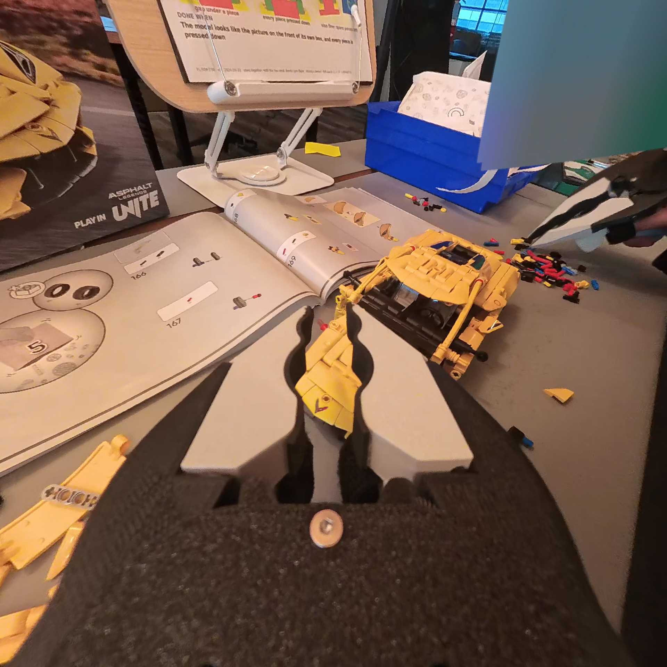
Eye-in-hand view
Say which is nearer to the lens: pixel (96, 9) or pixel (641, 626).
pixel (641, 626)

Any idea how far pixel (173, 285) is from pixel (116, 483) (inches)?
9.5

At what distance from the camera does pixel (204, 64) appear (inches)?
11.0

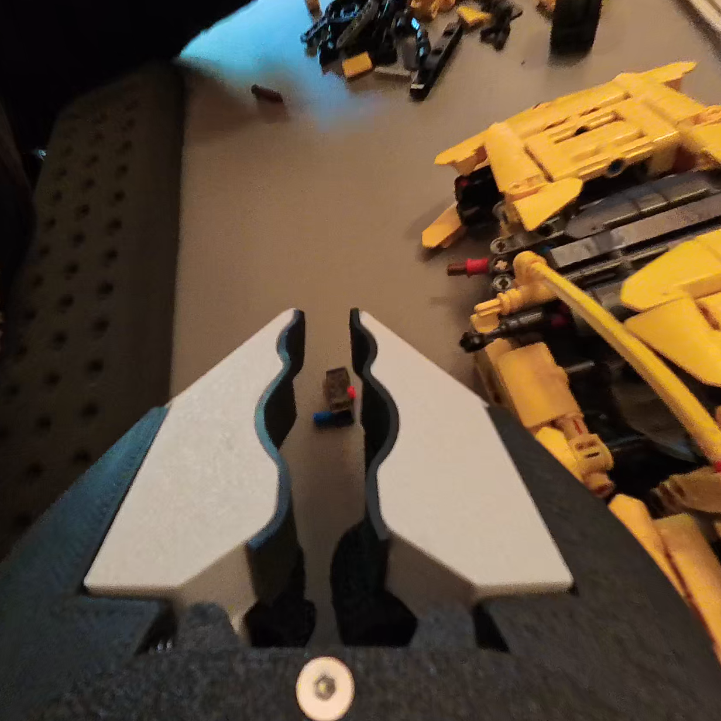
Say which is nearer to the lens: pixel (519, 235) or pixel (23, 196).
pixel (519, 235)

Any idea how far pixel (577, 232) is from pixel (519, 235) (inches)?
1.0

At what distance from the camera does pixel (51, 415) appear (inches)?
7.8

